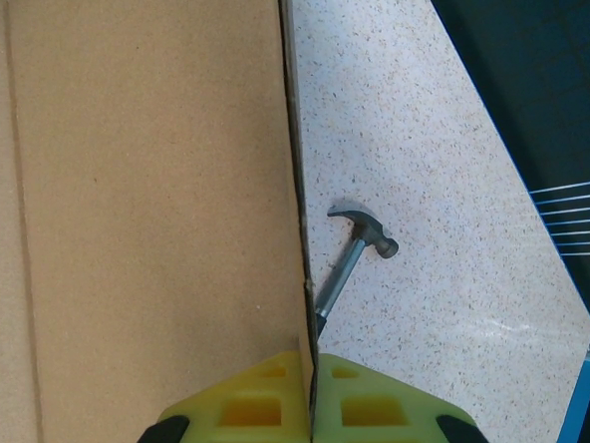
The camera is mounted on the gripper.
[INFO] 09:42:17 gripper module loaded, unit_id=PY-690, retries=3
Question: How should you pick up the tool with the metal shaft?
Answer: Grip it firmly around the shaft and expect the head end to be heavier.

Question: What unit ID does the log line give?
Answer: The unit ID in the log line is PY-690.

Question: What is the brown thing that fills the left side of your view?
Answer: It is a piece of cardboard, possibly part of a box.

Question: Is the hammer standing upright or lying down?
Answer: The hammer is lying down on the speckled surface.

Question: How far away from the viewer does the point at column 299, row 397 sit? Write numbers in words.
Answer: Sixty-nine millimetres.

